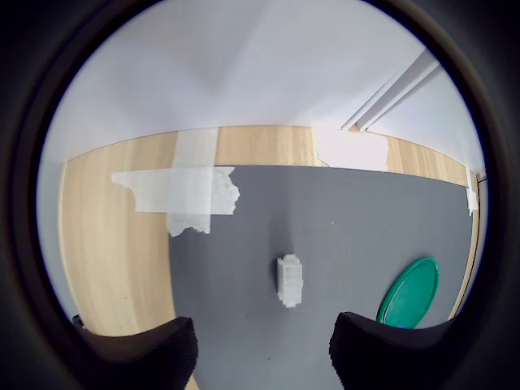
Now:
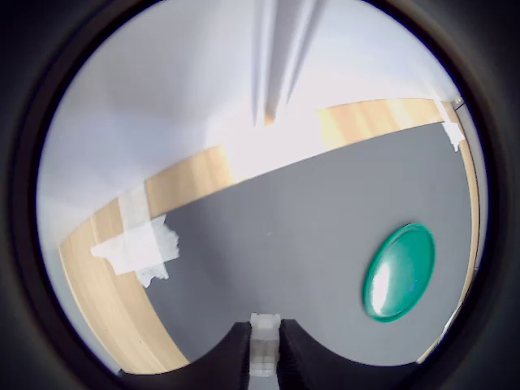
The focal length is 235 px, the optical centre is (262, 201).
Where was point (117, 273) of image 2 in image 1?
[138, 210]
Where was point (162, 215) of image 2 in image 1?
[230, 167]
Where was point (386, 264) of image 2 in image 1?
[401, 284]
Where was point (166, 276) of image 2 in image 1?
[207, 230]
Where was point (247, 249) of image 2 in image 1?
[305, 229]
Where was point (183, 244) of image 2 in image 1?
[241, 203]
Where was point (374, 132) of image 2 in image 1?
[422, 173]
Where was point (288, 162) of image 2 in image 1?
[360, 167]
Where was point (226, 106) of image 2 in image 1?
[346, 97]
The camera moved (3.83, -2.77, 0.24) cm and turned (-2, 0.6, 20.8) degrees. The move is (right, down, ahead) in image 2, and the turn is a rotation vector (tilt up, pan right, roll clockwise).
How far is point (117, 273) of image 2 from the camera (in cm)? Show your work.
In image 1: (138, 210)
Lens distortion: too large to triangulate
Depth ≈ 14.0 cm
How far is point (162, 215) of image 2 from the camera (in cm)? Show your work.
In image 1: (230, 167)
Lens distortion: too large to triangulate
Depth ≈ 14.4 cm
